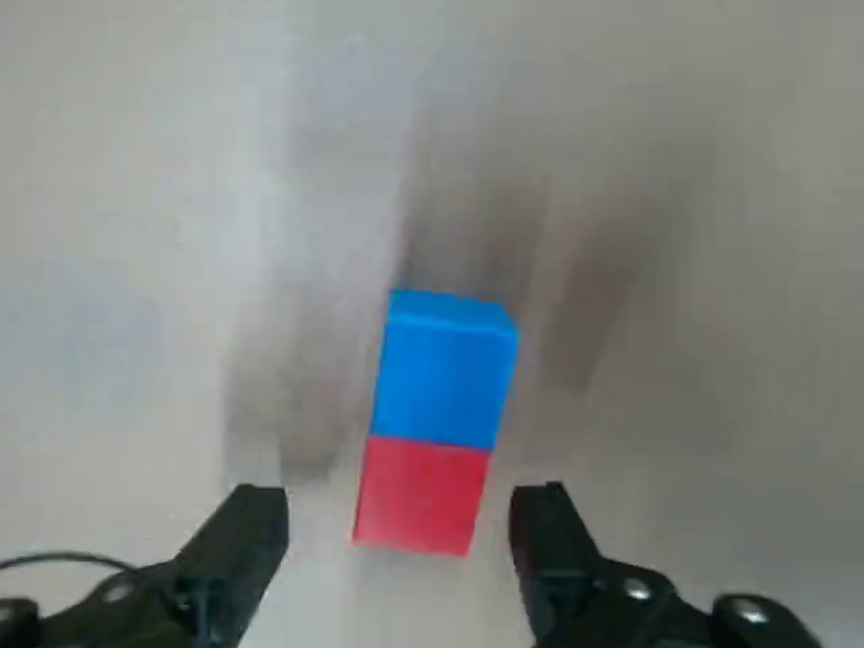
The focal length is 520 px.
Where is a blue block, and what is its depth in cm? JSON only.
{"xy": [450, 363], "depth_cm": 13.7}
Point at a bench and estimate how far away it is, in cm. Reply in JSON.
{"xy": [134, 203], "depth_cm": 15.8}
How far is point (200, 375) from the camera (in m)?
0.173
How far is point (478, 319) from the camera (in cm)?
14.3
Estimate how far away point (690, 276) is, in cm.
16.9
